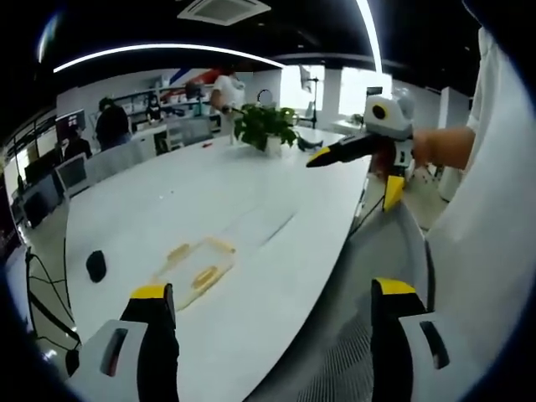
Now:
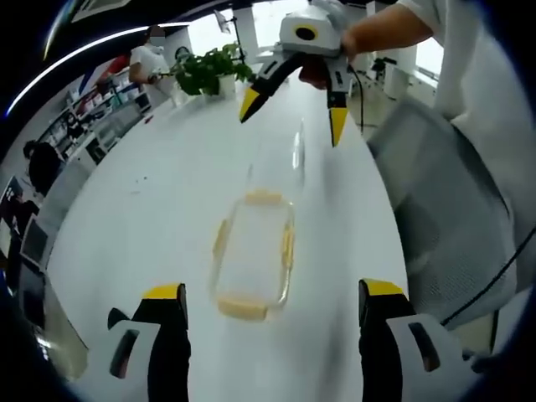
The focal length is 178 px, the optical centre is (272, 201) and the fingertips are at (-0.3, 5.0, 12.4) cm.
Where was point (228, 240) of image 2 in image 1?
[184, 259]
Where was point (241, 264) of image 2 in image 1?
[178, 274]
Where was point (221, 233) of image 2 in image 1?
[179, 251]
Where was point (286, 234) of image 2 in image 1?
[210, 271]
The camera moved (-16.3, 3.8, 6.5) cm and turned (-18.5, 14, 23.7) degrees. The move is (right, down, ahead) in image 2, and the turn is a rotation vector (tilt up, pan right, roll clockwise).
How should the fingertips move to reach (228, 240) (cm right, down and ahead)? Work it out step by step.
Match in image 1: (184, 259)
Lens distortion: too large to triangulate
Depth by eye ~ 27.0 cm
Right of the camera ~ -7.0 cm
Down from the camera ~ 6.1 cm
Offset = (right, down, depth) - fingertips = (-7.0, 6.1, 27.0) - (-0.3, 5.0, 12.4) = (-6.7, 1.1, 14.6) cm
Between the fingers? no
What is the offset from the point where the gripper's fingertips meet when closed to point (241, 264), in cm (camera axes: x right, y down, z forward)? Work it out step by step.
Match in image 1: (178, 274)
Lens distortion: too large to triangulate
Depth by eye ~ 24.4 cm
Right of the camera ~ -4.5 cm
Down from the camera ~ 9.0 cm
Offset = (right, down, depth) - fingertips = (-4.5, 9.0, 24.4) - (-0.3, 5.0, 12.4) = (-4.2, 4.0, 12.0) cm
Between the fingers? no
